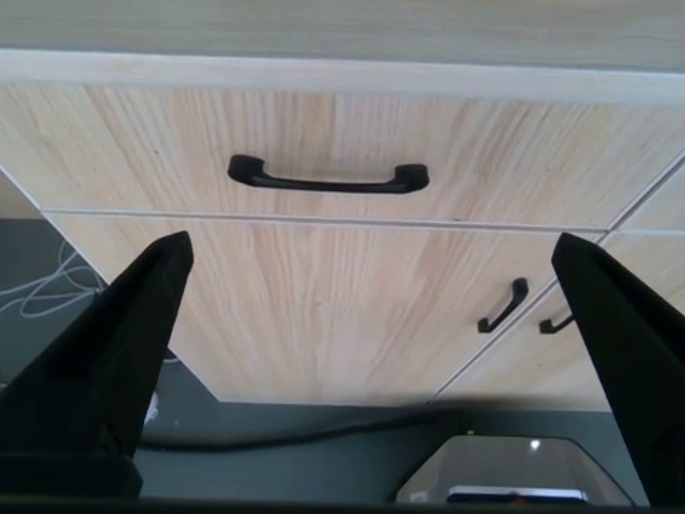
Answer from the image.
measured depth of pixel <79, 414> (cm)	7.5
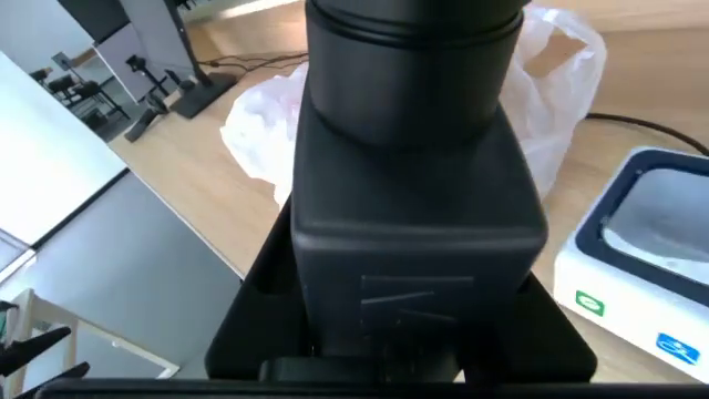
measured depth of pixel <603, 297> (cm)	21.0
